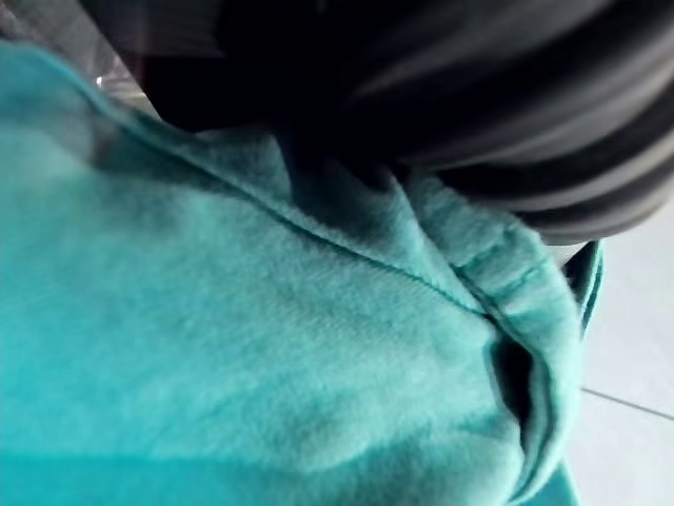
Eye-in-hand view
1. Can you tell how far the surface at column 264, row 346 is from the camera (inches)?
Roughly 2.5 inches
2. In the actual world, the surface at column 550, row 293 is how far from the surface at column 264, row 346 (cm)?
Roughly 5.8 centimetres
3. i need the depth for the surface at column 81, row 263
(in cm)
Roughly 6.0 centimetres
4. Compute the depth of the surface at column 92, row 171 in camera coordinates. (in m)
Roughly 0.062 metres
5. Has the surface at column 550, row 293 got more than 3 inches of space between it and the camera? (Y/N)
N
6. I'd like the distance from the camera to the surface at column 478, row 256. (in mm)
Roughly 64 millimetres
